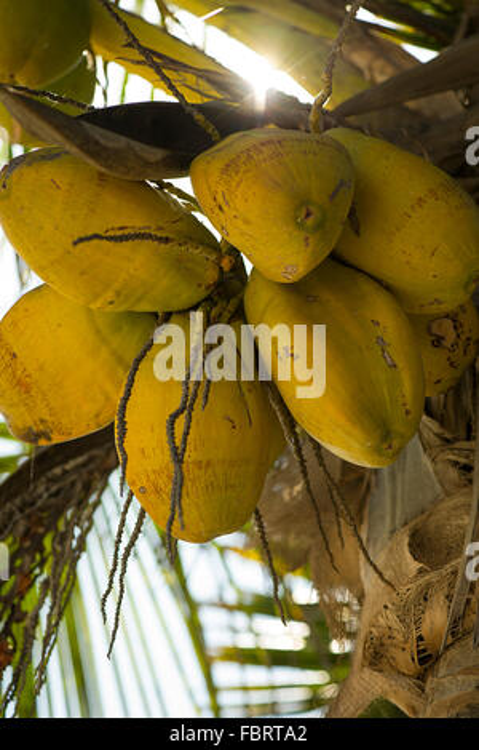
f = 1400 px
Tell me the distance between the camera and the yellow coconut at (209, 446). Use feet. 4.5 feet
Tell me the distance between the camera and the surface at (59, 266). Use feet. 4.4 feet
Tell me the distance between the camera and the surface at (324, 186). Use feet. 4.2 feet
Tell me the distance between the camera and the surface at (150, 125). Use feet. 4.6 feet
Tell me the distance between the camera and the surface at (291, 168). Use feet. 4.1 feet
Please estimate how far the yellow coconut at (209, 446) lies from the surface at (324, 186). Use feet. 0.9 feet
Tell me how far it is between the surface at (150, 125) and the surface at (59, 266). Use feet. 0.6 feet
